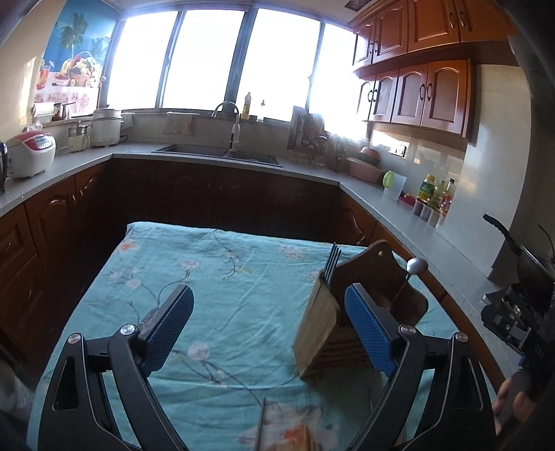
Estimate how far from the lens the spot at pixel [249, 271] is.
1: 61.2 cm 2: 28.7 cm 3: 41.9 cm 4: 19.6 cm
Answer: 3
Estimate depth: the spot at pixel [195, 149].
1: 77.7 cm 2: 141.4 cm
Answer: 2
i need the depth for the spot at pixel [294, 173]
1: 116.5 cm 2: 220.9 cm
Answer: 1
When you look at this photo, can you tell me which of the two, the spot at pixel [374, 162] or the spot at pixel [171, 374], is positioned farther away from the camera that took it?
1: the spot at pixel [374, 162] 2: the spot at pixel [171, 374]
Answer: 1
